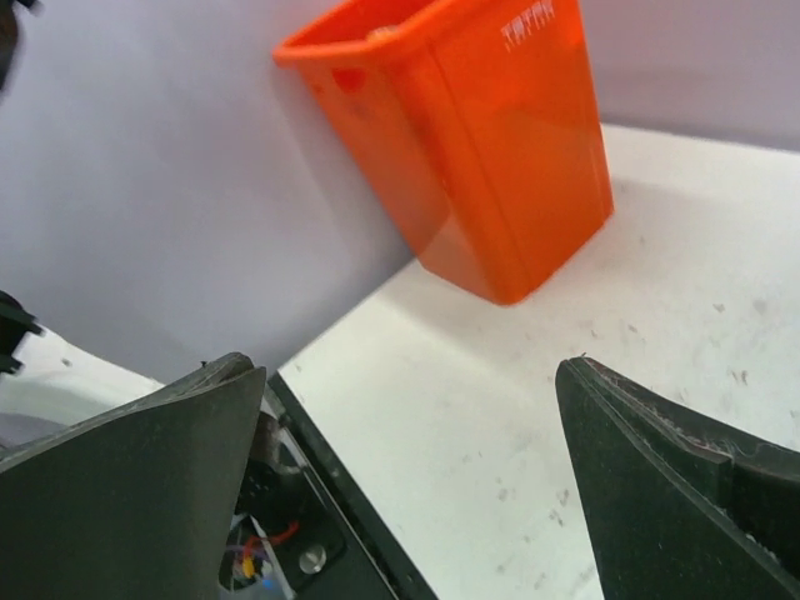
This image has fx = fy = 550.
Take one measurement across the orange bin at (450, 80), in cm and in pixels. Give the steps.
Actual size ≈ 31.8 cm
Edges: (375, 190), (584, 39)
Size in the image = √((584 - 375)² + (190 - 39)²) = 258 px
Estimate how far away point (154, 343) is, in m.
0.768
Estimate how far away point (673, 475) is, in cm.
8.5
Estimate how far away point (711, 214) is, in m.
0.691
